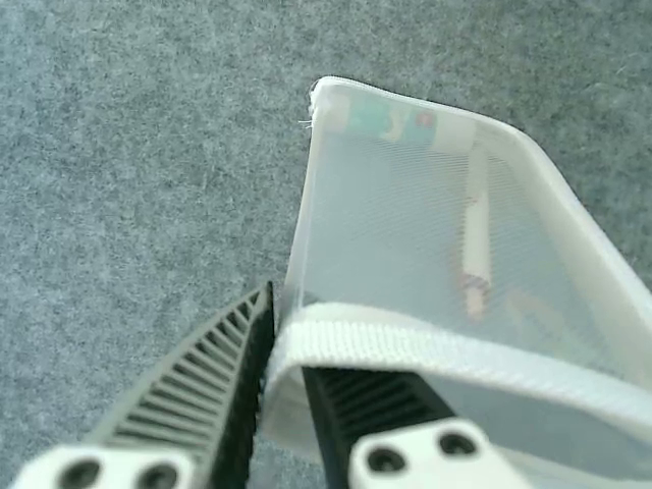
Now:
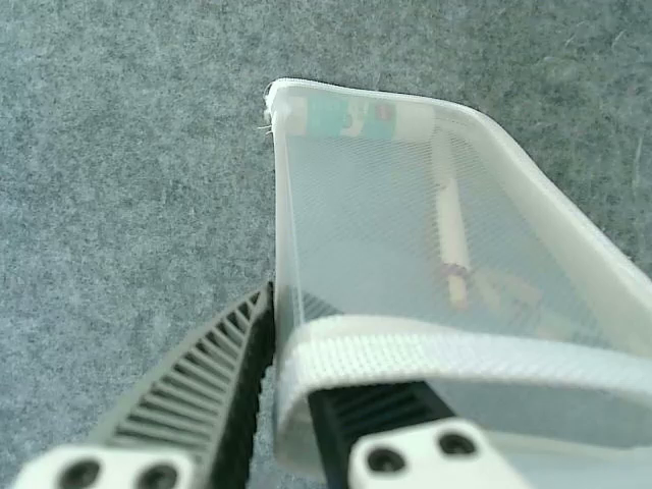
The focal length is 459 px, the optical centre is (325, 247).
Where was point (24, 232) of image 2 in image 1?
[61, 204]
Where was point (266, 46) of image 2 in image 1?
[321, 43]
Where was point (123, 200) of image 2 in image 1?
[163, 181]
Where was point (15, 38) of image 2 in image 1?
[73, 9]
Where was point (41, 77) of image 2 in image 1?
[94, 51]
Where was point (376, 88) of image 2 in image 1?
[425, 96]
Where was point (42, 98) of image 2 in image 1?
[93, 71]
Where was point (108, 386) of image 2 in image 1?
[128, 365]
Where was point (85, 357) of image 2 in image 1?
[108, 333]
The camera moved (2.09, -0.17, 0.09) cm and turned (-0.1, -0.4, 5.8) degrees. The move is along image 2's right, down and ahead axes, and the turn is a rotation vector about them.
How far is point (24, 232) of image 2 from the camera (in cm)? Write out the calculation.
Match in image 1: (61, 204)
Lens distortion: small
Without the rotation = (61, 204) rotated by (0.1, 0.4, -5.8) degrees = (62, 230)
Shift in x = 62 - 24 = 38 px
Pixels from centre = 62 - 325 = -263 px
Depth = (focal length × move right - pixels from centre × move ahead) / shift = (459 × 2.09 - (-263) × 0.09) / 38 = (959.31 - (-23.67)) / 38 = 982.98 / 38 = 25.9 cm
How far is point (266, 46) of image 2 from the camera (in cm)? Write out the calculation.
Match in image 1: (321, 43)
Lens distortion: small
Without the rotation = (321, 43) rotated by (0.1, 0.4, -5.8) degrees = (304, 43)
Shift in x = 304 - 266 = 38 px
Pixels from centre = 304 - 325 = -21 px
Depth = (focal length × move right - pixels from centre × move ahead) / shift = (459 × 2.09 - (-21) × 0.09) / 38 = (959.31 - (-1.89)) / 38 = 961.2 / 38 = 25.3 cm
